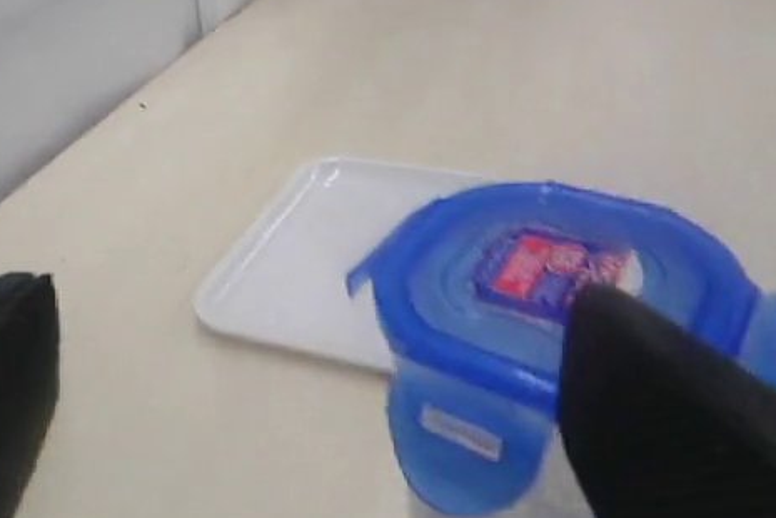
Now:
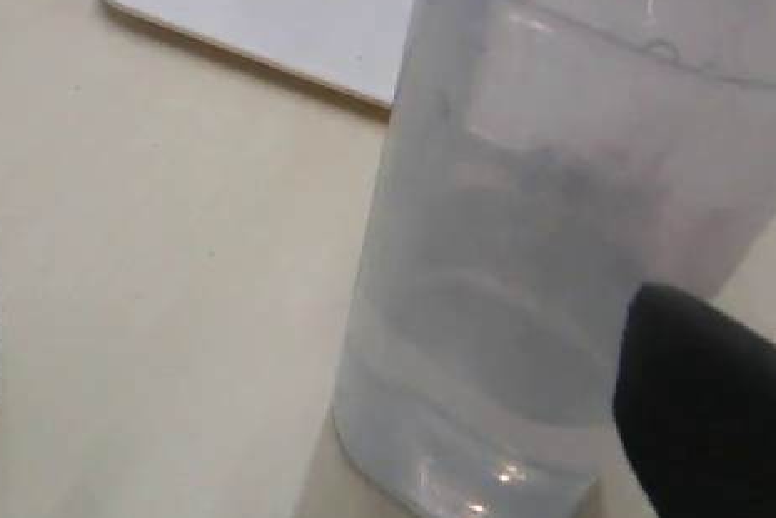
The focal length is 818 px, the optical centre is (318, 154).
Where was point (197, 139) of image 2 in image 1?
[286, 453]
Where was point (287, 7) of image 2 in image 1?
[342, 298]
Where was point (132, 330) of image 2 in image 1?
out of view
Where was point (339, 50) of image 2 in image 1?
hidden
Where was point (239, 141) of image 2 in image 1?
[318, 449]
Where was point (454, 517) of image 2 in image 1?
out of view
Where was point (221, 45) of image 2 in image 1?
[294, 355]
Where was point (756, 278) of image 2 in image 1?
hidden
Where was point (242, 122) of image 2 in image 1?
[319, 429]
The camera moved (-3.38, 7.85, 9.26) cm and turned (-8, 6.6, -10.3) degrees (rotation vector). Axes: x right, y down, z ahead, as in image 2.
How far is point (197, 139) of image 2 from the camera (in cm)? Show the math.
In image 1: (286, 453)
Lens distortion: small
Corrected for the turn = (286, 453) rotated by (8, -6.6, 10.3) degrees = (152, 314)
Shift in y = 314 − 139 = 175 px
Pixels from centre = 314 − 154 = 160 px
Depth = (focal length × move down − pixels from centre × move ahead) / shift = (818 × 7.85 − 160 × 9.26) / 175 = (6421.3 − 1481.6) / 175 = 4939.7 / 175 = 28.2 cm
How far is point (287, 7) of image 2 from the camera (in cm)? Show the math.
In image 1: (342, 298)
Lens distortion: small
Corrected for the turn = (342, 298) rotated by (8, -6.6, 10.3) degrees = (233, 177)
Shift in y = 177 − 7 = 170 px
Pixels from centre = 177 − 154 = 23 px
Depth = (focal length × move down − pixels from centre × move ahead) / shift = (818 × 7.85 − 23 × 9.26) / 170 = (6421.3 − 212.98) / 170 = 6208.32 / 170 = 36.5 cm
